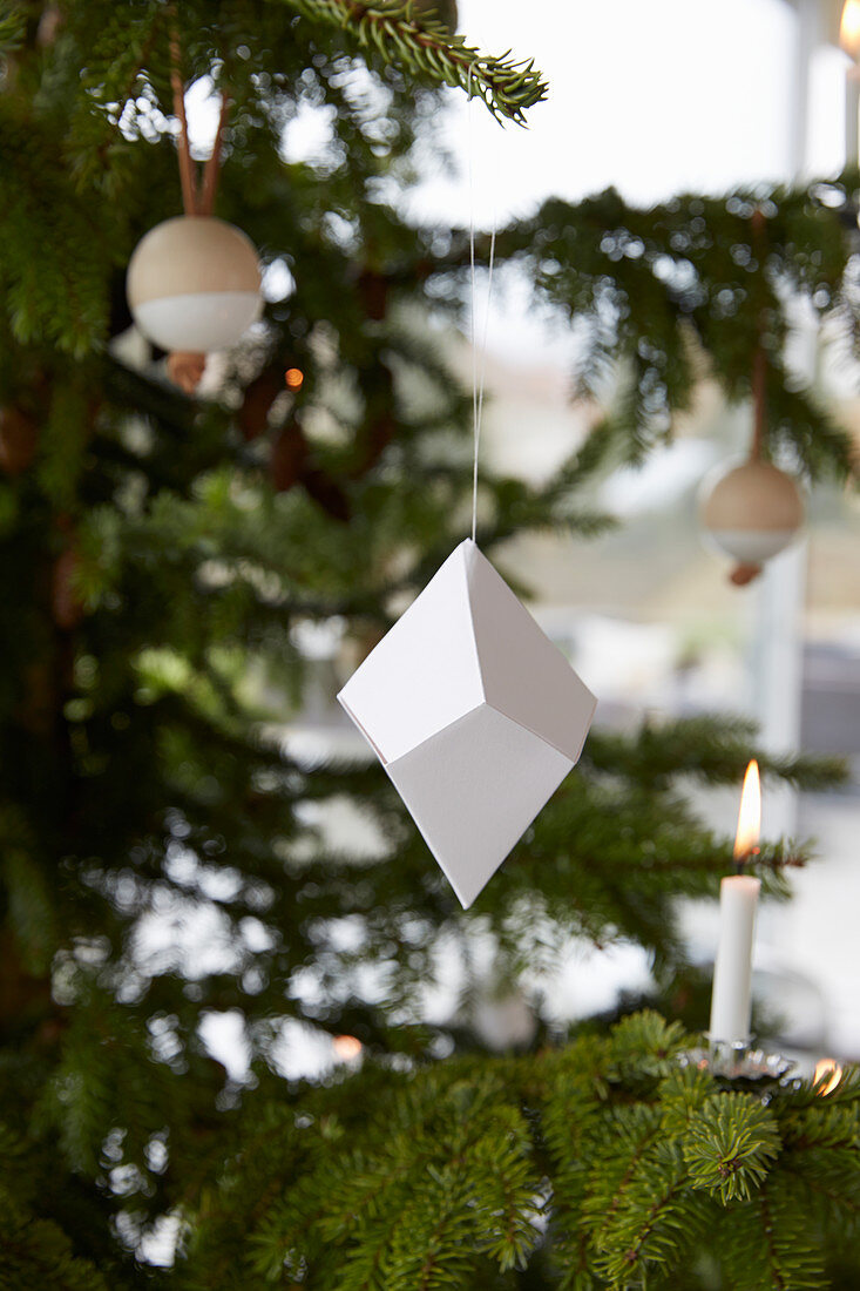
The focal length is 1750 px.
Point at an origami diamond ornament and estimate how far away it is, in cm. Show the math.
Pixel: (471, 717)
Opposite edges: (460, 543), (473, 900)
Size in pixels = sqrt((473 - 460)^2 + (900 - 543)^2) = 357 px
True size ≈ 9.4 cm
Distance from the camera = focal length * true size / size in pixels = 1750 * 9.4 / 357 = 46.1 cm
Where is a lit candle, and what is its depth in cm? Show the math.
Pixel: (737, 927)
Opposite edges: (728, 1041), (753, 762)
Size in pixels = sqrt((753 - 728)^2 + (1041 - 762)^2) = 280 px
True size ≈ 8.7 cm
Distance from the camera = focal length * true size / size in pixels = 1750 * 8.7 / 280 = 54.4 cm
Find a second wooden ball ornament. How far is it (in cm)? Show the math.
Pixel: (194, 265)
Opposite edges: (176, 35), (191, 391)
Size in pixels = sqrt((191 - 176)^2 + (391 - 35)^2) = 356 px
True size ≈ 12.2 cm
Distance from the camera = focal length * true size / size in pixels = 1750 * 12.2 / 356 = 60.0 cm
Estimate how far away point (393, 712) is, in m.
0.462
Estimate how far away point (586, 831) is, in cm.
72.4
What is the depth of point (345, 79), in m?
0.635
